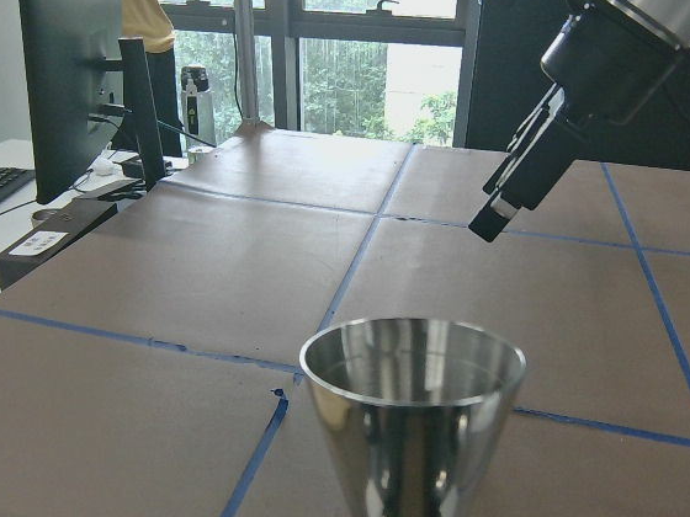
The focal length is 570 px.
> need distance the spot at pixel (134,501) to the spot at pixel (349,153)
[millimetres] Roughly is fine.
I get 880 mm.
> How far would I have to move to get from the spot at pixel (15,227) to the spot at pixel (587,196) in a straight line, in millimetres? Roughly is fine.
That's roughly 1064 mm.
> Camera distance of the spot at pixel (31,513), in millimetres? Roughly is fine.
I'd estimate 446 mm.
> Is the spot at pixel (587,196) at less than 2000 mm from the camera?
Yes.
